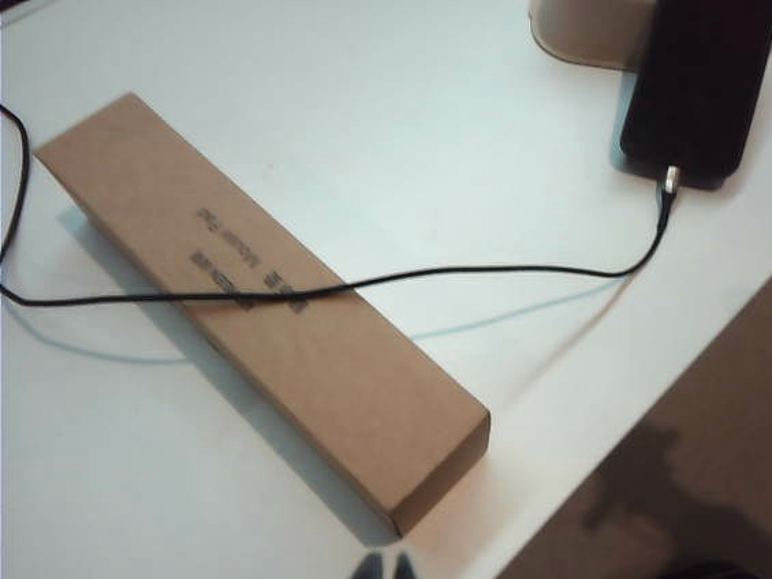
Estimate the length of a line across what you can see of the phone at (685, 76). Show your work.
Actual span: about 8.0 cm
Opposite edges: (642, 65), (757, 95)
Span in pixels = sqrt((757 - 642)^2 + (95 - 65)^2) = 119 px
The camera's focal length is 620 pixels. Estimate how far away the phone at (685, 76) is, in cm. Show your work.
Depth = focal length * actual span / span in pixels = 620 * 8.0 / 119 = 41.7 cm
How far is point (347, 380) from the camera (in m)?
0.291
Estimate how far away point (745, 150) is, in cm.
44.7
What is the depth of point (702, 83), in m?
0.421
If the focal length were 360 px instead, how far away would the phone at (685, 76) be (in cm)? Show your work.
Depth = focal length * actual span / span in pixels = 360 * 8.0 / 119 = 24.2 cm
